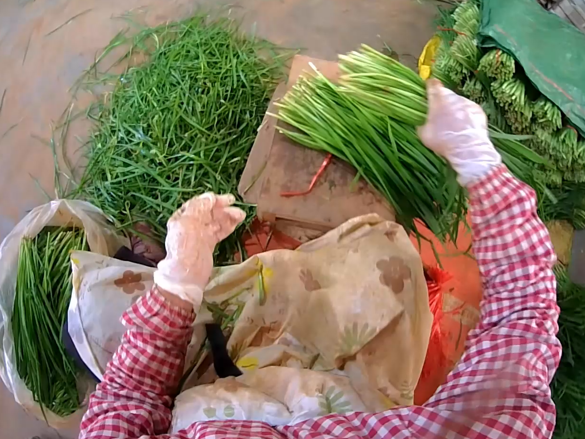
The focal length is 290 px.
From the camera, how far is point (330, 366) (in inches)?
15.15

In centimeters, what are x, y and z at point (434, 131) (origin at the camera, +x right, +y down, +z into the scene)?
(16.9, -10.3, 30.7)

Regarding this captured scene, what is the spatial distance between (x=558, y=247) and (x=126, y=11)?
2162 mm

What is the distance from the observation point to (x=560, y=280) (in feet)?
2.57

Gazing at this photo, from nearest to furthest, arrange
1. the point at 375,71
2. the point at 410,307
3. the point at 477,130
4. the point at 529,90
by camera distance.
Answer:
the point at 477,130
the point at 375,71
the point at 410,307
the point at 529,90

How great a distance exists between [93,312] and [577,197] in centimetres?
167.7

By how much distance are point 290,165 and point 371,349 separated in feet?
1.15

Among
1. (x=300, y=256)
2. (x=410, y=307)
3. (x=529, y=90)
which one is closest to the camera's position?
(x=410, y=307)

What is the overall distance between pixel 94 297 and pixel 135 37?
100.1 centimetres

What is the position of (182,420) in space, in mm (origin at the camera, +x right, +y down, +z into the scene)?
(-117, 213, 237)

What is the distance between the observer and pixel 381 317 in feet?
1.08

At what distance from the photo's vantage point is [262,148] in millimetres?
681

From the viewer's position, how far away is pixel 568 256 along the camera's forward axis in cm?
88.7

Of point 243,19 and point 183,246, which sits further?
point 243,19

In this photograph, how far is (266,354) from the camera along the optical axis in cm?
38.3

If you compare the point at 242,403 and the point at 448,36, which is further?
the point at 448,36

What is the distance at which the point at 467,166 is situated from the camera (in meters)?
0.28

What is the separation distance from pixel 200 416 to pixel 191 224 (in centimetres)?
21.5

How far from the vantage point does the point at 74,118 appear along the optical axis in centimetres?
79.0

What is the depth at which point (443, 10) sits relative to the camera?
90.4 centimetres

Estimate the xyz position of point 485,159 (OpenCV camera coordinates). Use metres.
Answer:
(0.213, -0.063, 0.267)

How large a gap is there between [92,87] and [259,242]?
0.84 meters

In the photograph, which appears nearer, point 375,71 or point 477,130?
point 477,130
